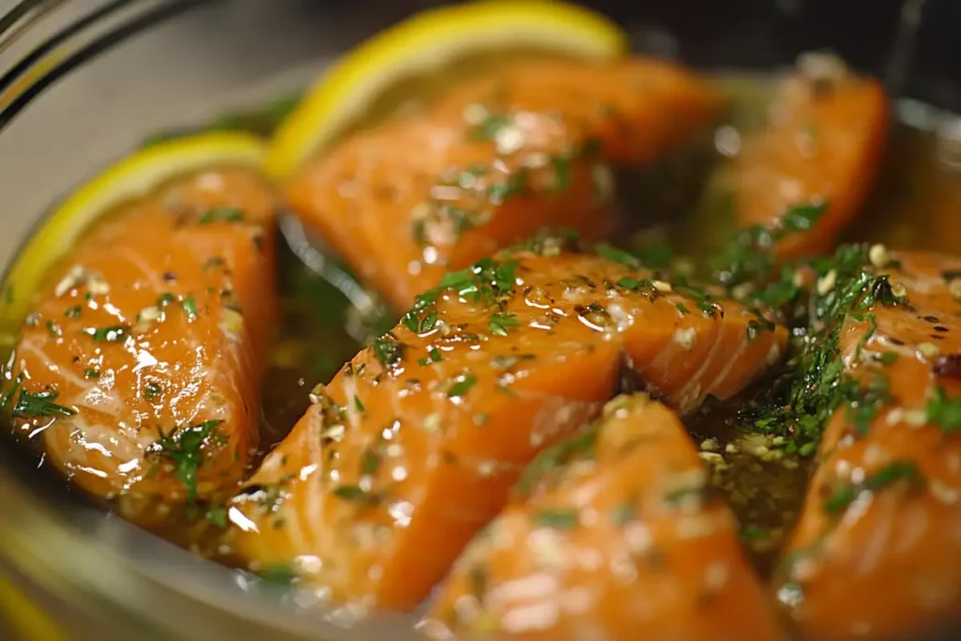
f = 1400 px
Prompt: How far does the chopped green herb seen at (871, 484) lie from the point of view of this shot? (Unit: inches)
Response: 8.5 in

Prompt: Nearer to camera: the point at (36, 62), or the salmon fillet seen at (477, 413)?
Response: the salmon fillet seen at (477, 413)

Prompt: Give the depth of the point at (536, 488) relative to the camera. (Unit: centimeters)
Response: 21.7 cm

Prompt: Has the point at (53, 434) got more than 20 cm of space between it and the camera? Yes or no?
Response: yes

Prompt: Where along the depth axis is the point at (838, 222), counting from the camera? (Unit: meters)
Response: 0.310 m

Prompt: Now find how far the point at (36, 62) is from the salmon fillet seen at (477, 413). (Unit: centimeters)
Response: 12.8 cm

